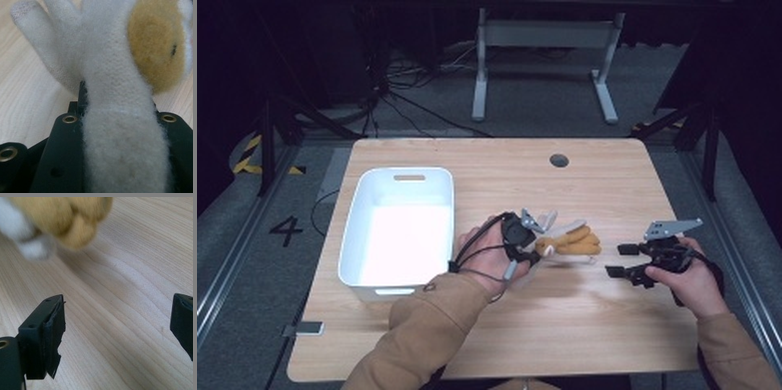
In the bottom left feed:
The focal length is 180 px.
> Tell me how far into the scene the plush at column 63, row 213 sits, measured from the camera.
About 9.5 cm
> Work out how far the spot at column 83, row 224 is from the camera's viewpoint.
About 10.2 cm
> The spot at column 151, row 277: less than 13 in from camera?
Yes
